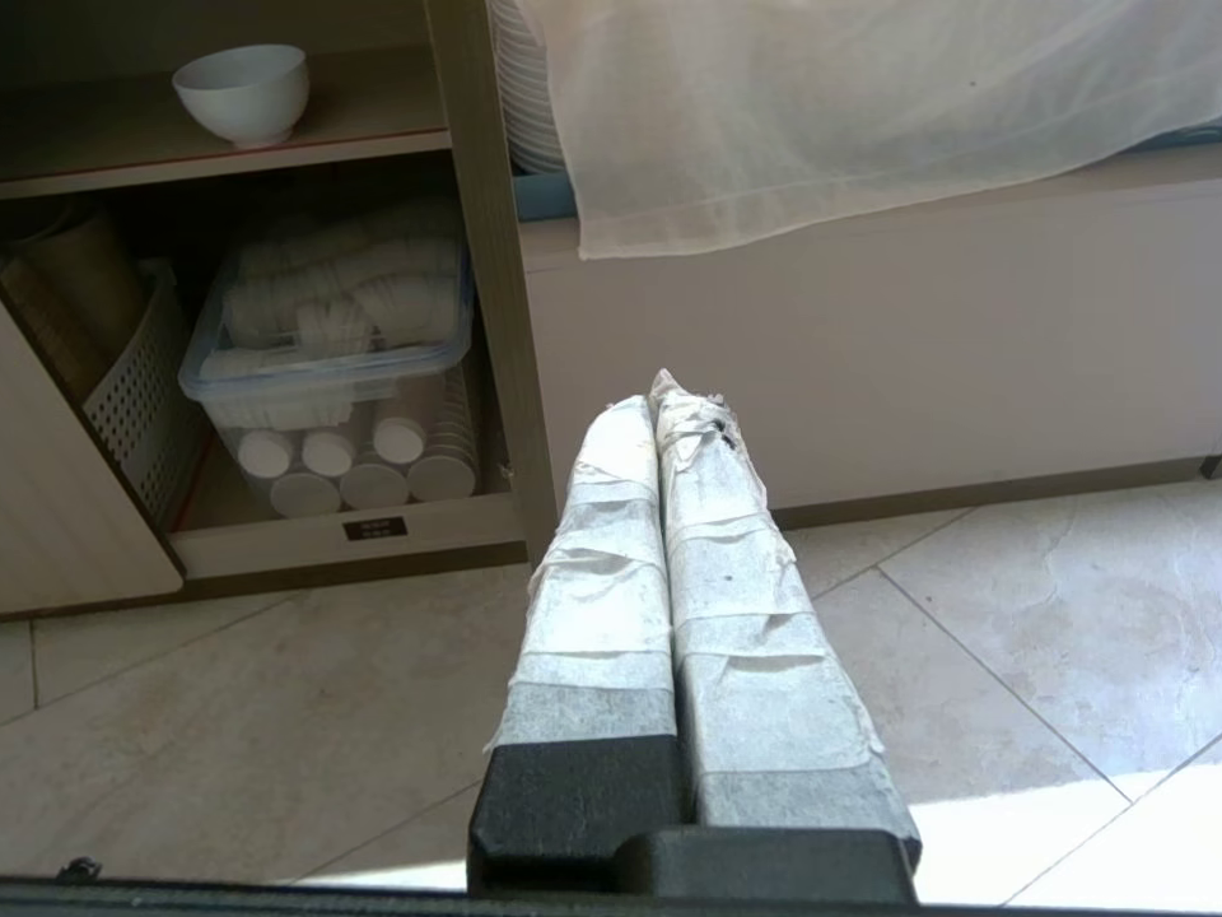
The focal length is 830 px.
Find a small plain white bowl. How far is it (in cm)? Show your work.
Position in the image: (247, 110)
Edges: (185, 106), (308, 88)
Size in pixels = sqrt((308 - 185)^2 + (106 - 88)^2) = 124 px
Actual size ≈ 10.5 cm
Distance from the camera = focal length * actual size / size in pixels = 830 * 10.5 / 124 = 70.3 cm
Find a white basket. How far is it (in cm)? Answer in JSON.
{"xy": [145, 418], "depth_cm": 96.2}
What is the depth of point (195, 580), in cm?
99.7
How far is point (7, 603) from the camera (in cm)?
94.3
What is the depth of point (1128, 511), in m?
1.02
